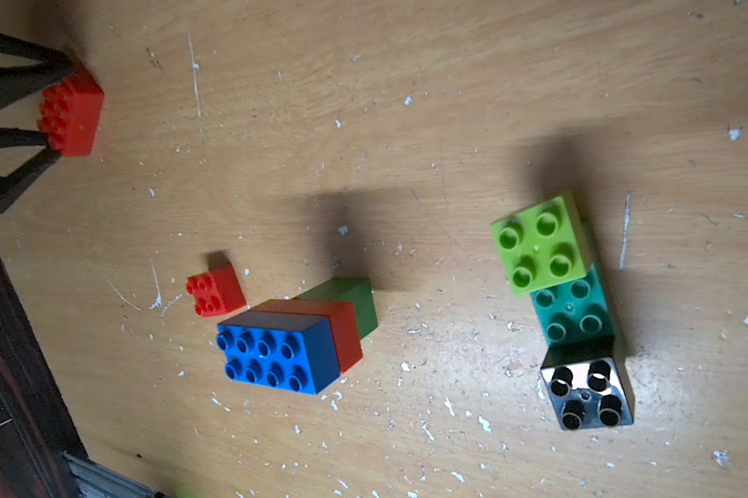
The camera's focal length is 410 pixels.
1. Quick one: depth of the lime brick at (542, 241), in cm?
16.4 centimetres
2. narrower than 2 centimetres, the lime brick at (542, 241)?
No
